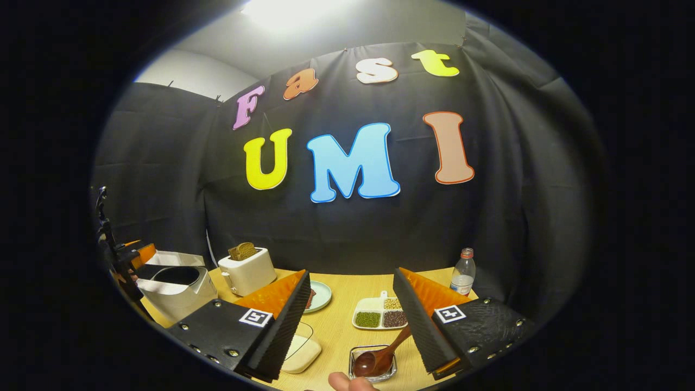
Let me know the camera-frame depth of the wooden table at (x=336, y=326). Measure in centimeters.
34.8
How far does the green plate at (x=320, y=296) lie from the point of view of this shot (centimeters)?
50.2
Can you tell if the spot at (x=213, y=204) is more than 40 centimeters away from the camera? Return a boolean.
True
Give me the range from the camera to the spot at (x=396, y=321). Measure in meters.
0.336
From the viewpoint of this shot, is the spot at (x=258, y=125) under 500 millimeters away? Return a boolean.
False
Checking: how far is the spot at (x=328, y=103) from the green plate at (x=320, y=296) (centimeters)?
85.1
